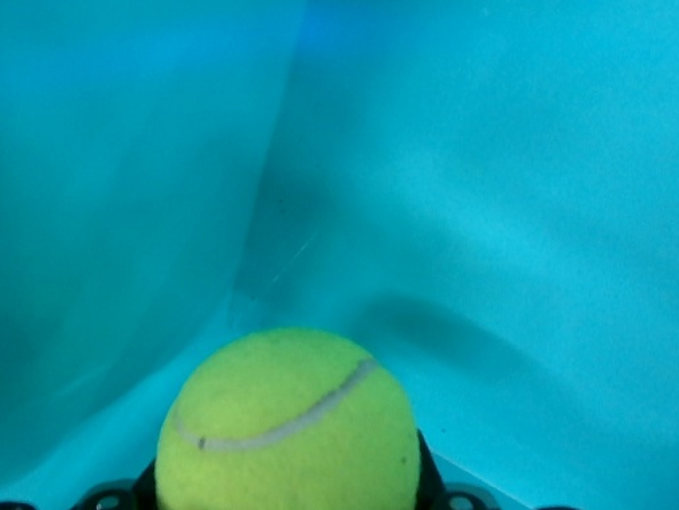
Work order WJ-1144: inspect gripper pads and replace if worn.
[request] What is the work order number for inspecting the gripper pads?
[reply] The work order number is WJ-1144.
[request] Nearer to camera: pixel (383, 227), or pixel (65, 326)?
[reply] The closer one is pixel (65, 326).
[request] What depth would a depth sensor at the camera report for the ball located at (290, 456), in cm?
[reply] Its depth is about 11 cm.
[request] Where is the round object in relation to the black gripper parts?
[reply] The ball is between the black gripper parts at the bottom of the view.
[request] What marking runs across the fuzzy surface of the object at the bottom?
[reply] A curved, pale grey line runs across it.
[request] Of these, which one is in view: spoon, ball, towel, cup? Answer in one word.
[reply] Ball
